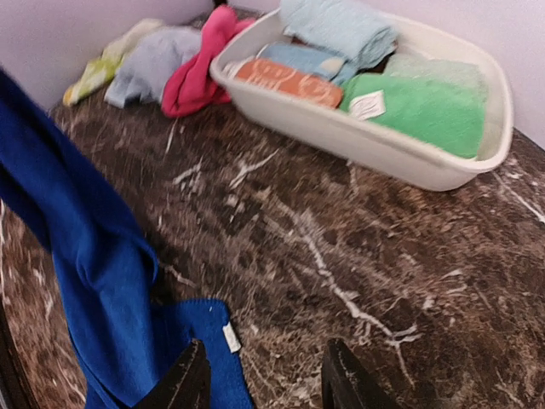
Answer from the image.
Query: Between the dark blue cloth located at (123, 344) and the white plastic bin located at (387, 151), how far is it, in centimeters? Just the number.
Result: 29.9
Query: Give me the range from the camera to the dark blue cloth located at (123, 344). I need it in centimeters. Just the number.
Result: 22.0
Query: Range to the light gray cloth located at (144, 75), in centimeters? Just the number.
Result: 40.1
